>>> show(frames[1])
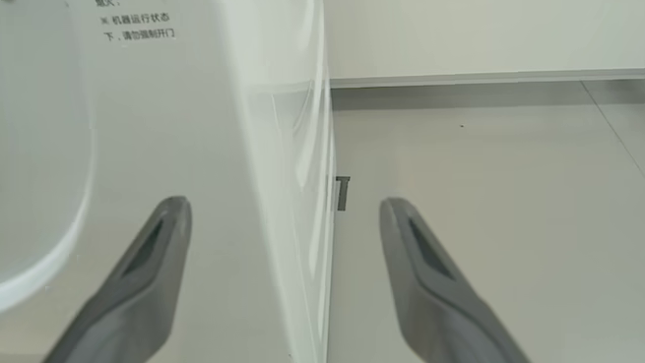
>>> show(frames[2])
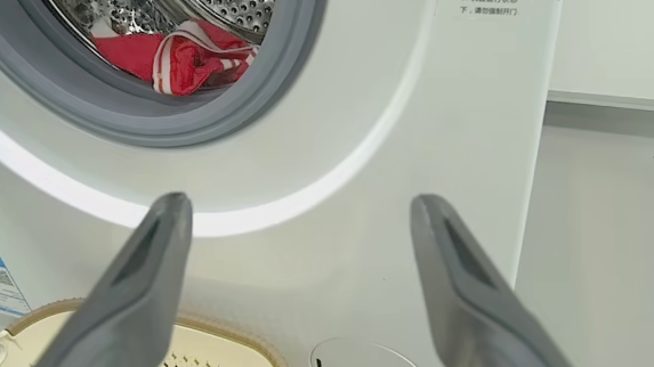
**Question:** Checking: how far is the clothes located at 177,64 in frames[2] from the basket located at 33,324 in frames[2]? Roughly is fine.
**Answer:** About 27 cm.

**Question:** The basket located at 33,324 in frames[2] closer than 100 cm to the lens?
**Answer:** Yes

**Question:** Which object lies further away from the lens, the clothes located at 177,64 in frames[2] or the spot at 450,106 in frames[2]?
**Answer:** The clothes located at 177,64 in frames[2] is the more distant one.

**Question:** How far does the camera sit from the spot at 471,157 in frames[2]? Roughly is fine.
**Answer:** The camera is 35 cm from the spot at 471,157 in frames[2].

